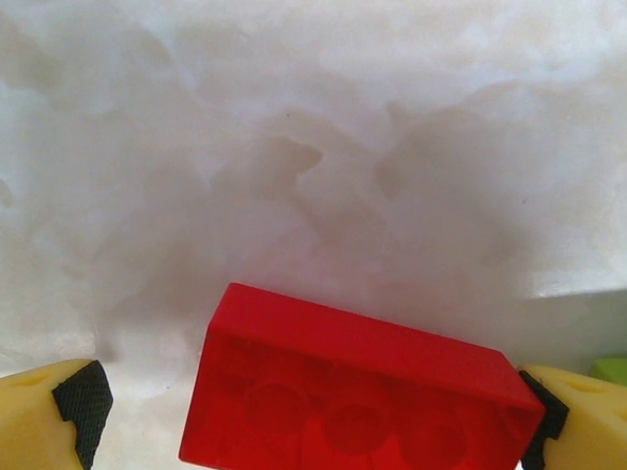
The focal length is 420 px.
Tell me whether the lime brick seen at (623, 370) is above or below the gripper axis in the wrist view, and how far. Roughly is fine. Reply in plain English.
Around 3 millimetres up, I think.
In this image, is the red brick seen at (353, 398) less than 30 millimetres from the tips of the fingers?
Yep
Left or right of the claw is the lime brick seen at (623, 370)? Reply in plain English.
Right.
